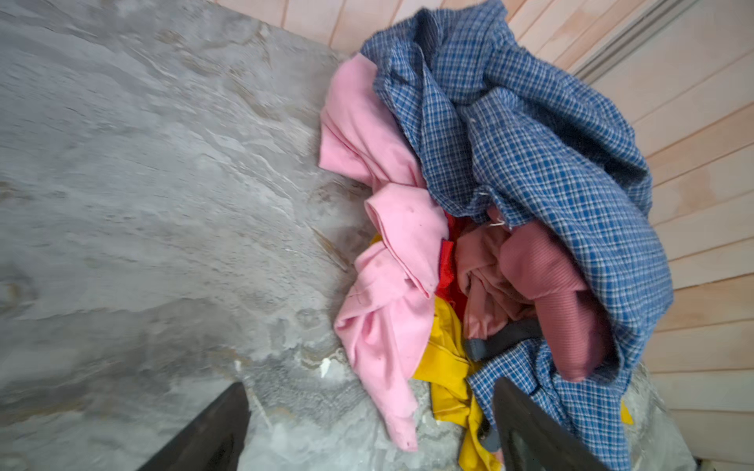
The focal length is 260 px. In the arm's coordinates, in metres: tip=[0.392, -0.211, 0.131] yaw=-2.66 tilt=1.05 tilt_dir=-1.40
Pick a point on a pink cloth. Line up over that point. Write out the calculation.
Pink cloth: pixel (386, 316)
Going straight down, the gripper lands at: (286, 396)
Gap right in the image ~ 0.065 m
Gap up in the image ~ 0.053 m
Image right, in the arm's axes = (cos(yaw), sin(yaw)) = (cos(-2.66), sin(-2.66)) = (-0.886, -0.463)
Image up, in the arm's axes = (-sin(yaw), cos(yaw)) = (0.463, -0.886)
Move = gap right * image right + gap up * image up = 0.065 * (-0.886, -0.463) + 0.053 * (0.463, -0.886) = (-0.033, -0.077) m
New position = tip + move = (0.392, -0.211) + (-0.033, -0.077) = (0.359, -0.288) m
Length of the move = sqrt((-0.033)**2 + (-0.077)**2) = 0.084 m
Already lined up (within 0.02 m)? 0.084 >= 0.02, so no
